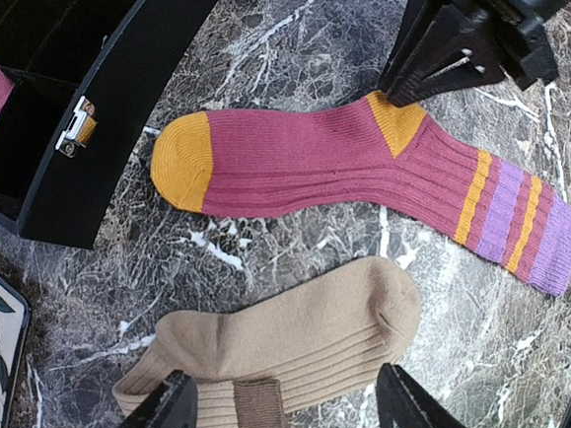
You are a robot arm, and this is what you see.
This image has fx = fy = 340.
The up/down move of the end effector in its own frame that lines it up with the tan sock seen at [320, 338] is 2.5 inches down.
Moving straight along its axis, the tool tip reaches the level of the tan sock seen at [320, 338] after 3.2 inches.
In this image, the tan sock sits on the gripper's right.
